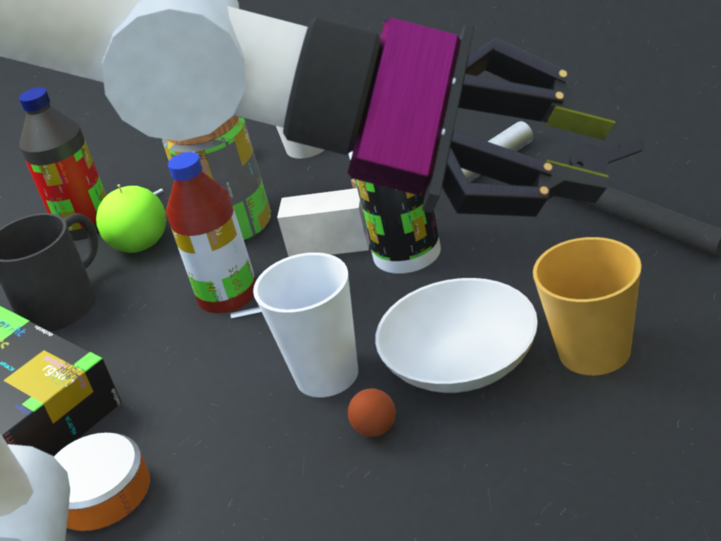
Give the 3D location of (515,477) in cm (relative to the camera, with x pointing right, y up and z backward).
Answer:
(12.1, -16.2, -88.5)

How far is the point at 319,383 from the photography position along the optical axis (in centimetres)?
99.3

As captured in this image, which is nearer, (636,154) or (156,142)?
(636,154)

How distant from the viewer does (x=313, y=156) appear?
1.355 m

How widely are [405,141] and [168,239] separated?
69.5cm

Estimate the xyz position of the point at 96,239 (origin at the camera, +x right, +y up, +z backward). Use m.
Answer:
(-0.283, 0.034, -1.220)

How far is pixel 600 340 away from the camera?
92.9cm

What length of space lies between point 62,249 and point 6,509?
46.7 centimetres

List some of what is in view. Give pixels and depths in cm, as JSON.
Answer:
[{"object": "cup", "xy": [591, 322], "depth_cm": 91.4}, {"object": "ball", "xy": [371, 412], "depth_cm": 92.8}]

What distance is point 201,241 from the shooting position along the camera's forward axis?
1085 millimetres

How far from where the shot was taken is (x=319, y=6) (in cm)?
171.9

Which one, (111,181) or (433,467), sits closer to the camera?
(433,467)

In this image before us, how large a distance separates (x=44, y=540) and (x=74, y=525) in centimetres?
21.5

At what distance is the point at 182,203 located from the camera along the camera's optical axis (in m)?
1.072

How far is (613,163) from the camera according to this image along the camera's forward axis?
47.83 inches

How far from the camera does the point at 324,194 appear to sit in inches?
46.36

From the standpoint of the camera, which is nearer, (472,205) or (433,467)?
(472,205)

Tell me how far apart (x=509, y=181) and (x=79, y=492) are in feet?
1.558
